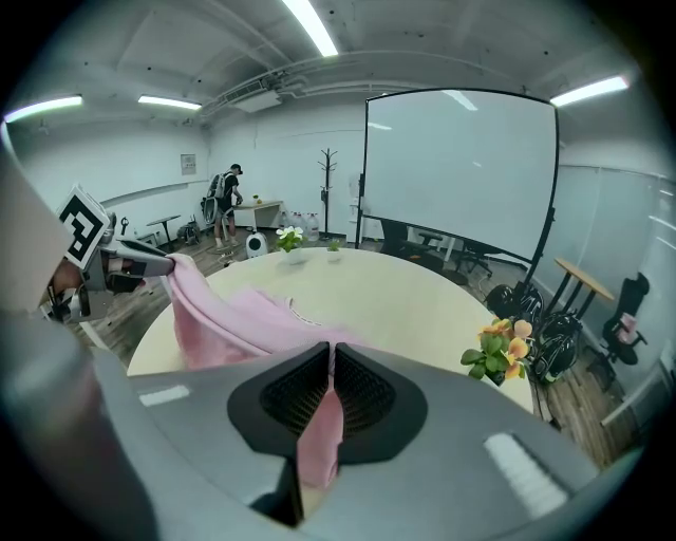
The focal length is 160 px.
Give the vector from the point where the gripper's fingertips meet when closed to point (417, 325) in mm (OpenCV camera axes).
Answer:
(210, 94, 246)

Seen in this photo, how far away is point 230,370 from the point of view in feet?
0.21

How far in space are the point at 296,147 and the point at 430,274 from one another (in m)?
3.47

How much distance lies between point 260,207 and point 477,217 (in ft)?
10.21

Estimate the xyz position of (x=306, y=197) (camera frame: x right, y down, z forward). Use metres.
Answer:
(-0.572, -1.412, 3.109)

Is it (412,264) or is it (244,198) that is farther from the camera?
(244,198)

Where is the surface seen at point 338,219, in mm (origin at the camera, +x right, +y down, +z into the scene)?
(75, -923, 3093)

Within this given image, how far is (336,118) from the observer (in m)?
2.36

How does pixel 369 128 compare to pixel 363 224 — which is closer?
pixel 369 128

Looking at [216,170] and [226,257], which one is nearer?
[226,257]

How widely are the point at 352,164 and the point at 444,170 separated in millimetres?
2321

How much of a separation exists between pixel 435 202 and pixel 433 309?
73.7 cm

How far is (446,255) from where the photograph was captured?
245.4 cm

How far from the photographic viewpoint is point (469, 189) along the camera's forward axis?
0.68m

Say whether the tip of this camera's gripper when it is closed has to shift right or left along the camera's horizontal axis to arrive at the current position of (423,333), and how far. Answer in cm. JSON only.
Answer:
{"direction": "right", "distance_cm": 21.4}

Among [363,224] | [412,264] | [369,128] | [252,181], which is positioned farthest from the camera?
[252,181]

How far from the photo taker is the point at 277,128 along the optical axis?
2.69 meters

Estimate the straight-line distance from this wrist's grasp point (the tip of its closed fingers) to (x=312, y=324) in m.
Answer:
0.25

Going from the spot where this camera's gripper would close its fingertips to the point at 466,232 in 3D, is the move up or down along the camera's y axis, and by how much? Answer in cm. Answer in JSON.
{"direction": "up", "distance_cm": 24.4}

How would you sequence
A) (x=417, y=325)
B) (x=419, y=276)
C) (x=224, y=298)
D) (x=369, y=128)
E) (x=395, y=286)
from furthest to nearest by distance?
(x=369, y=128)
(x=419, y=276)
(x=395, y=286)
(x=224, y=298)
(x=417, y=325)

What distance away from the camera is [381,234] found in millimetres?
3069

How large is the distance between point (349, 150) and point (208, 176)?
4.04 m

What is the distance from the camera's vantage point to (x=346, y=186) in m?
2.80

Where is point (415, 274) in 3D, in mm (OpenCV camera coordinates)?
(315, 32, 584)

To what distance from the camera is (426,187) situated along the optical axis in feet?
2.75

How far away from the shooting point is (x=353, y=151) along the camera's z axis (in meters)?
2.53

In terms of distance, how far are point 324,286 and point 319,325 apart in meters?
0.17
